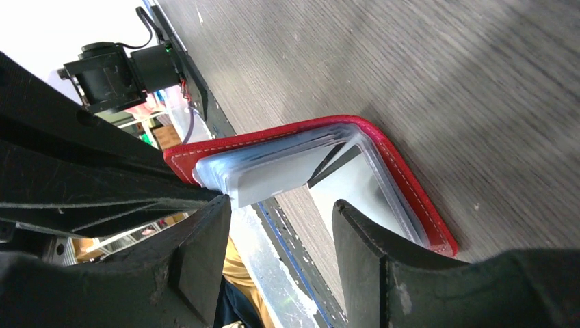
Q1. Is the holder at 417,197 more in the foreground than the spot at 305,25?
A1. Yes

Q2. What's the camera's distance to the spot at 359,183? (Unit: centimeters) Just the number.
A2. 15.0

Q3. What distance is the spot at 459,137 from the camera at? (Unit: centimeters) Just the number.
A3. 10.3

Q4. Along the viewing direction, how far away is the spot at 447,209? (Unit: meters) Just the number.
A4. 0.121

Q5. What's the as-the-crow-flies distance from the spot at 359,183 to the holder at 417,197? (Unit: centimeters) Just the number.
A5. 3.2

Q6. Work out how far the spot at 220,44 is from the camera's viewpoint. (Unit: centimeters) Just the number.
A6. 28.2

